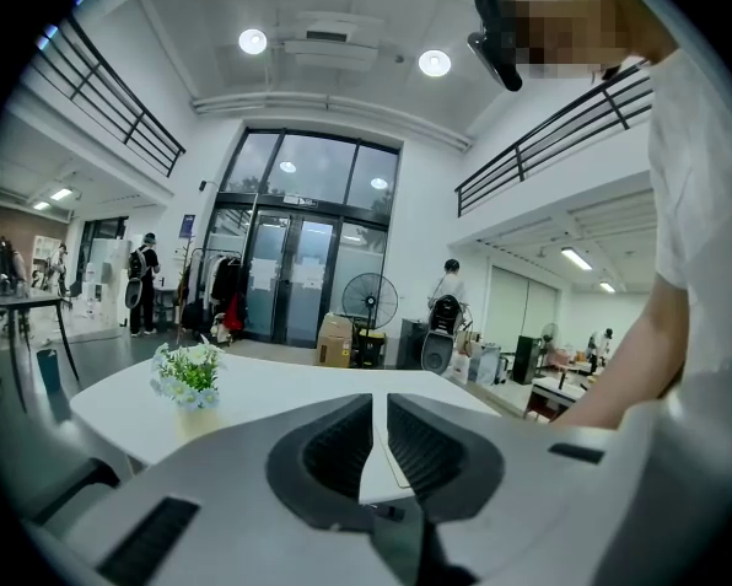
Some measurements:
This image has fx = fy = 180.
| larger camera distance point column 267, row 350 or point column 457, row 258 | Point column 457, row 258. |
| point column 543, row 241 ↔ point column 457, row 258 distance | 1.72 m. |
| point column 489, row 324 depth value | 3.66 m. |
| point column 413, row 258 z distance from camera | 3.33 m. |
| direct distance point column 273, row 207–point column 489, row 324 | 5.21 m. |
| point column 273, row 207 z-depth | 3.23 m. |
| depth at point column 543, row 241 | 2.51 m. |
